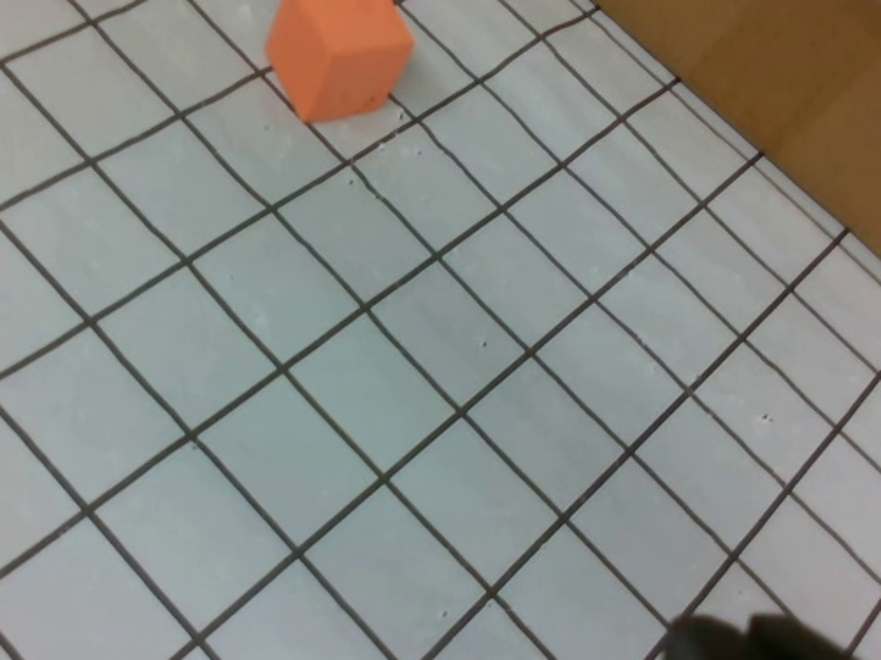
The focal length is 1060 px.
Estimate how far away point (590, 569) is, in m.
0.345
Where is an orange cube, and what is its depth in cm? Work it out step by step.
Position in the image: (341, 44)
Endpoints: (276, 73), (397, 12)
Span in the image = √((397 − 276)² + (73 − 12)²) = 136 px
Physical span ≈ 4.9 cm
Distance from the camera = focal length × physical span / span in the image = 1060 × 4.9 / 136 = 38.2 cm
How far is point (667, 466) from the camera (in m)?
0.373
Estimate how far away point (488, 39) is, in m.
0.446
